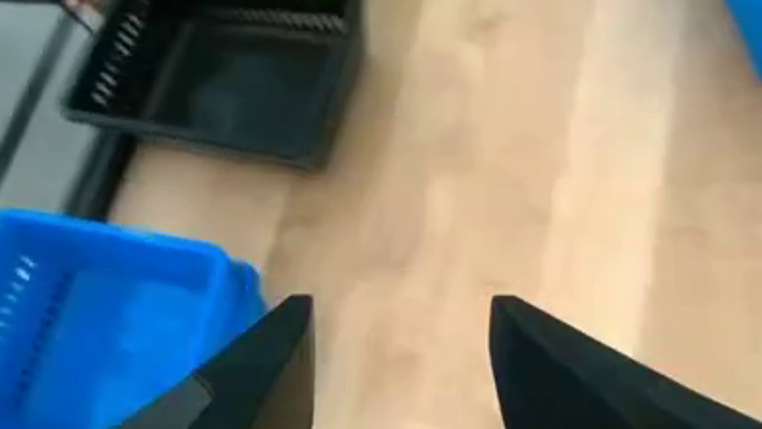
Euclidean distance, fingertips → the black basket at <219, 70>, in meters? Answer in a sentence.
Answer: The black basket at <219, 70> is located 0.313 meters from the end effector's fingertips.
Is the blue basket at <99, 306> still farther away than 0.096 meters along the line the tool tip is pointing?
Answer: yes
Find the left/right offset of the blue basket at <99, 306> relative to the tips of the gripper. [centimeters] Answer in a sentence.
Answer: Measured left/right from the fingertips, the blue basket at <99, 306> sits 14.9 centimeters to the left.
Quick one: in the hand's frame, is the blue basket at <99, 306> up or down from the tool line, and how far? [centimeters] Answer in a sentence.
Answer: For the arm to point straight at the blue basket at <99, 306>, its up/down shift in the gripper's frame is 10.9 centimeters down.
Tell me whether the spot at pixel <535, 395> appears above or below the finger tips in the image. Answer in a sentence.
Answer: In the image, the spot at pixel <535, 395> is below the finger tips.
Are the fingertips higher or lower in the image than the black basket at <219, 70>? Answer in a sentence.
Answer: In the image, the fingertips appear lower than the black basket at <219, 70>.
